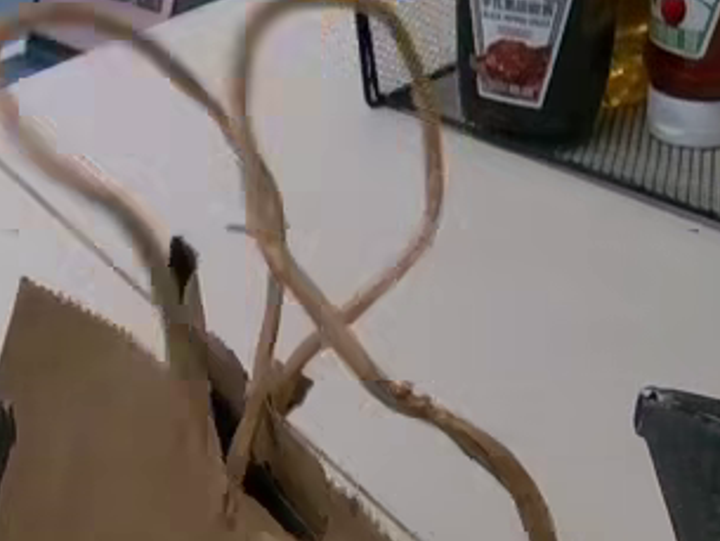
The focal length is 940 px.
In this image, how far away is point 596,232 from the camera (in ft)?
1.474

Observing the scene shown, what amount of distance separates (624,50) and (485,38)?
69mm

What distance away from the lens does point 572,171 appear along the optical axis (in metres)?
0.499

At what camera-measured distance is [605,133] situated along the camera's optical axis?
0.518 m

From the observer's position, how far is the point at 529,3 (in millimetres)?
480

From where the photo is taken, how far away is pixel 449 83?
1.979 ft

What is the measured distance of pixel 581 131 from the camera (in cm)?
50.7

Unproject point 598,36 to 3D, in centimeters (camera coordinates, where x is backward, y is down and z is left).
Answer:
(-48.0, -11.3, -11.4)

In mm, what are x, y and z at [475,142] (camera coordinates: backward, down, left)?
(-541, -71, -63)

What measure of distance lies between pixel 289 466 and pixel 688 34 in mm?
389

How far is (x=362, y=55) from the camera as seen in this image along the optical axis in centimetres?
57.6

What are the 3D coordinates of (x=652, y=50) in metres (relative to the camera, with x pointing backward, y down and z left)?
(-0.491, -0.108, -0.143)

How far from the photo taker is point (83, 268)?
48.5 centimetres

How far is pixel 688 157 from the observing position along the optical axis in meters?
0.488
